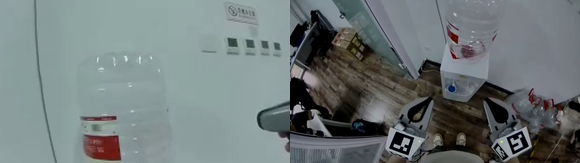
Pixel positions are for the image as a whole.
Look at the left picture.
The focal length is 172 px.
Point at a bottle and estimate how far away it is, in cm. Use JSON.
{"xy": [126, 129], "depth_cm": 36.7}
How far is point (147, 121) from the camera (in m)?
0.39
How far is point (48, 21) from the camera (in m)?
0.64
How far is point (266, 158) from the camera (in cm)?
88.1
